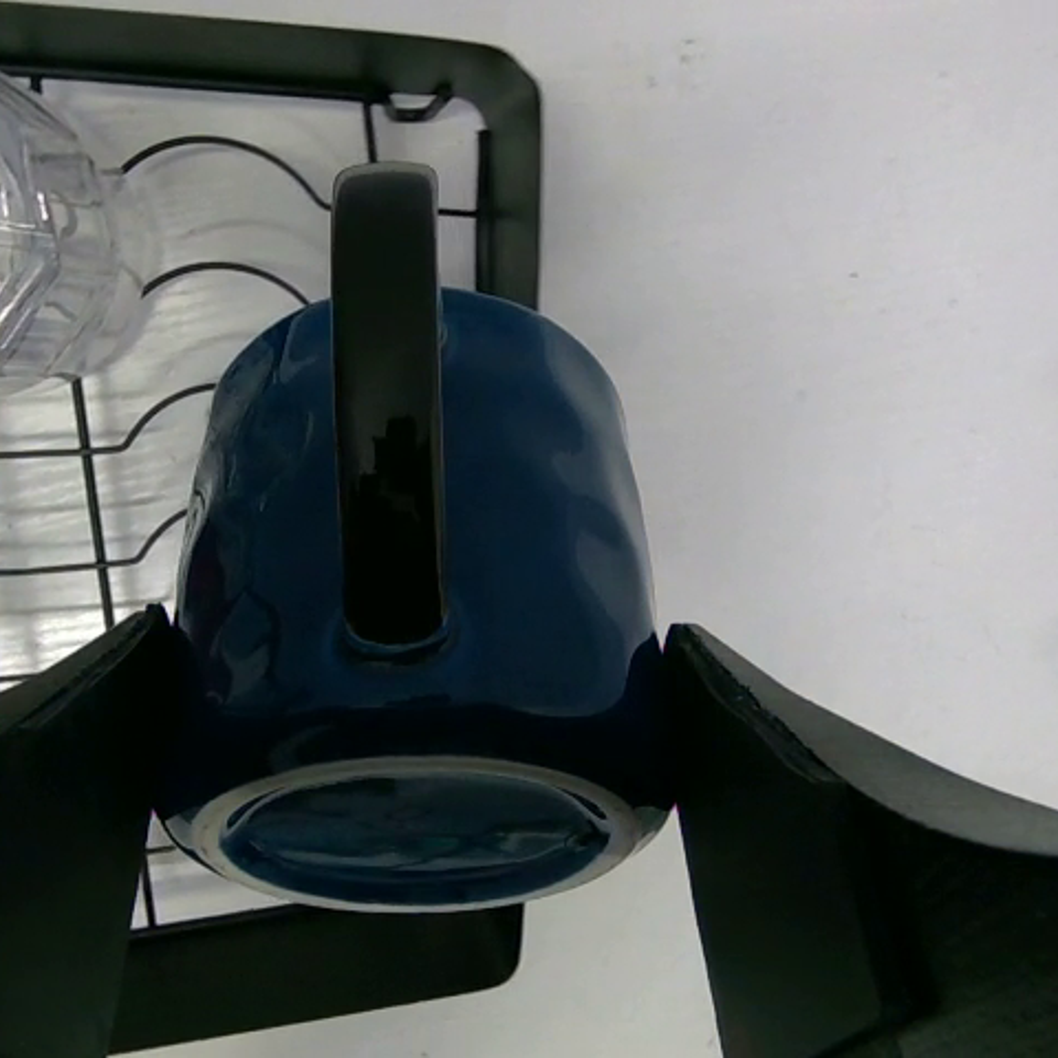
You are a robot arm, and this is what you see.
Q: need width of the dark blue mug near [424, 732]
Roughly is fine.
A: A grasp on the dark blue mug near [424, 732] requires a jaw opening of about 7 cm.
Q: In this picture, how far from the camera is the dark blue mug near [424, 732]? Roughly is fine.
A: The camera's distance to the dark blue mug near [424, 732] comes out to 11 cm.
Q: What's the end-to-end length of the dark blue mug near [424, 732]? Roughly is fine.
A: Along its longest axis, the dark blue mug near [424, 732] measures 11 cm.
